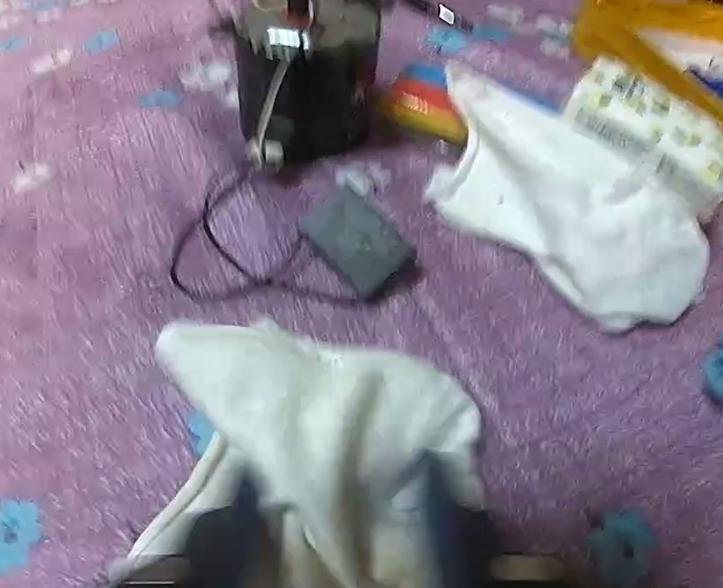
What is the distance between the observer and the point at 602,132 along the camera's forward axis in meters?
0.182

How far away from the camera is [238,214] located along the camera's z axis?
0.621 feet

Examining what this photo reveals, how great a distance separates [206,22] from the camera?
0.956 feet

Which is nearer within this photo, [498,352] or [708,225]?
[498,352]

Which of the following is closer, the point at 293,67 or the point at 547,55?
the point at 293,67

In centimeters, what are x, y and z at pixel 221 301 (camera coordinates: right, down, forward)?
(-4.4, 0.2, 16.5)

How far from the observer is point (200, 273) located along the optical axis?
0.171 meters

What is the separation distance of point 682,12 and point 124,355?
421 millimetres

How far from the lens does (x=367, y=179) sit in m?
0.205

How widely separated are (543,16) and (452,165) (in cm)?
21.9

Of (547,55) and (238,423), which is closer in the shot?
(238,423)

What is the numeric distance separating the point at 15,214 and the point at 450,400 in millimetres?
183

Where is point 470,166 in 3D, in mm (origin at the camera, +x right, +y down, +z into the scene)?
(40, -47, 190)

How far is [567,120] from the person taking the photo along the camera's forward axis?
0.189 meters

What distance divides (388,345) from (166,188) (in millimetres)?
109

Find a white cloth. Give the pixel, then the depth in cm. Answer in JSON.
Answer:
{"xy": [333, 438], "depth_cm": 11.8}

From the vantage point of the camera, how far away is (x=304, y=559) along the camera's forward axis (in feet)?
0.355

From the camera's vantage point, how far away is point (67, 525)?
0.115m
